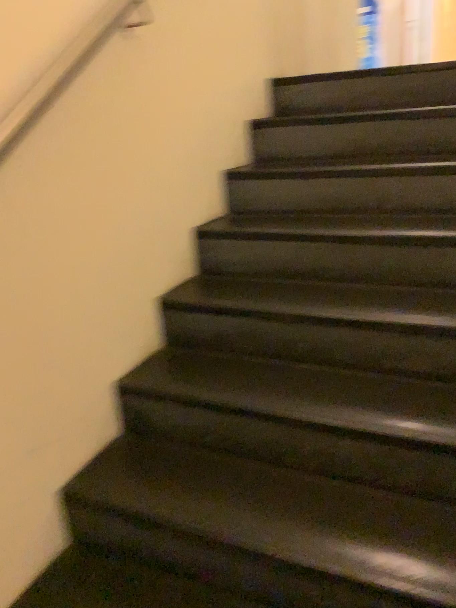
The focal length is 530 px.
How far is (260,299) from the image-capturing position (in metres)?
1.67

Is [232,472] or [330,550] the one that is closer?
[330,550]

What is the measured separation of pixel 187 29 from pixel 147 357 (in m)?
1.06

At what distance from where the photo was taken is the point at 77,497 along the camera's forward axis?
136 cm

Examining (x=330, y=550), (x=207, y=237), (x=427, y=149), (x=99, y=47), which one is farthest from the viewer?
(x=427, y=149)

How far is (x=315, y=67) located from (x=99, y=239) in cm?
167

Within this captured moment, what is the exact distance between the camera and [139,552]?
1.34m

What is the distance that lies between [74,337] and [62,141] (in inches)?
18.7

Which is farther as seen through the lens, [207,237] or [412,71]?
[412,71]

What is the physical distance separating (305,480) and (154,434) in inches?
18.2

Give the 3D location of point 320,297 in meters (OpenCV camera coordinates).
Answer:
(0.28, -0.02, 1.63)

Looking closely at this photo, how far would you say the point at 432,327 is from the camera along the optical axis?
4.60ft

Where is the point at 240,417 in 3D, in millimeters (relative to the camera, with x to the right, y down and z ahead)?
(32, 303, 1424)

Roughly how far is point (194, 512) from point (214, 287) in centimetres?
81

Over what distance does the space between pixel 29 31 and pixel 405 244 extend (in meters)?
1.16

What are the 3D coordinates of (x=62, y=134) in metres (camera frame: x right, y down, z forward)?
(-0.39, -0.40, 1.24)

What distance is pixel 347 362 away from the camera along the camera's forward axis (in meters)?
1.51

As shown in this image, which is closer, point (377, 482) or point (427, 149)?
point (377, 482)

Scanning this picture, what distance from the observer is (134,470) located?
1421 millimetres

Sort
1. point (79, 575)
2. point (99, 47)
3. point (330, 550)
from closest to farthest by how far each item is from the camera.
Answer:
1. point (330, 550)
2. point (99, 47)
3. point (79, 575)

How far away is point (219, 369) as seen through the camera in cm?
159

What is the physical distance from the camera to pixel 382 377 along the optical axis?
1.46 metres

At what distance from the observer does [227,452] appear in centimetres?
145
